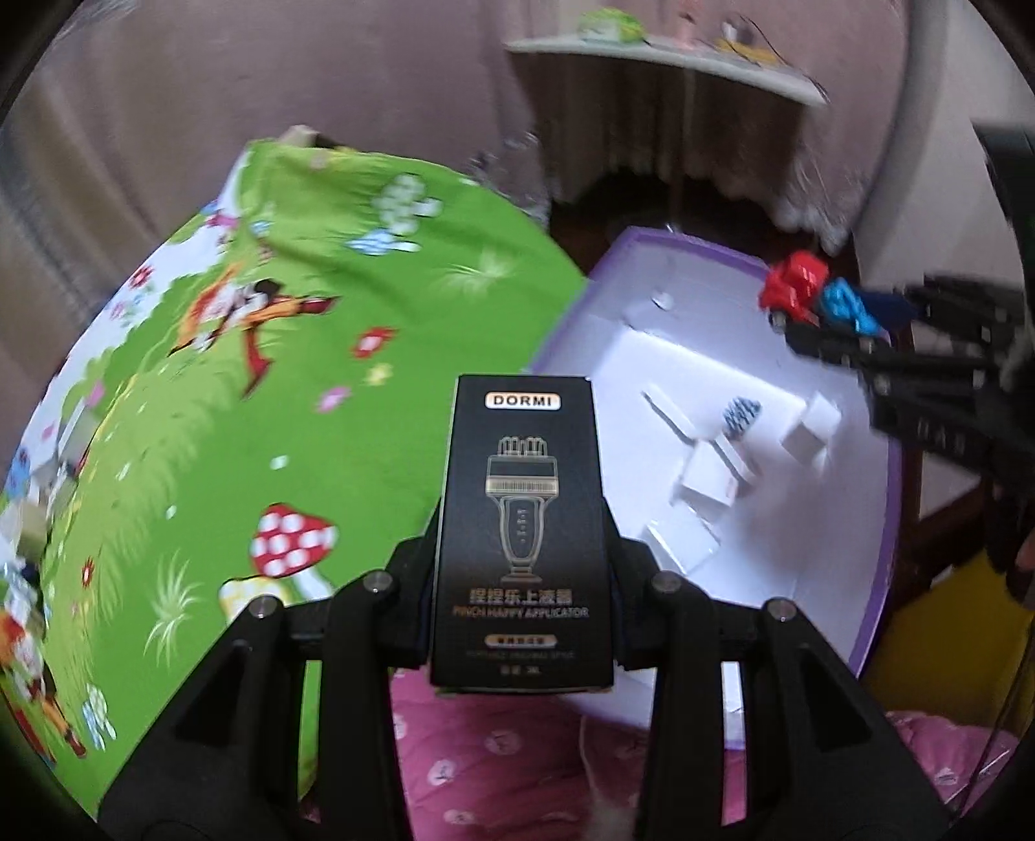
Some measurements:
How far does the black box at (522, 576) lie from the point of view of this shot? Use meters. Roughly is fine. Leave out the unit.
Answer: 0.08
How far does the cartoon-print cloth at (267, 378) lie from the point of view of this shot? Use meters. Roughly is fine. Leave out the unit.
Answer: 0.27
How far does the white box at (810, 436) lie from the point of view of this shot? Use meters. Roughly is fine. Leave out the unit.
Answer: 0.27
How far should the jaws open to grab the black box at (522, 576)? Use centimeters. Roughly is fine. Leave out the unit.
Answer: 4
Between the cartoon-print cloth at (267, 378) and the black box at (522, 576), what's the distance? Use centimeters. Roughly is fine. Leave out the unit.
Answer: 29
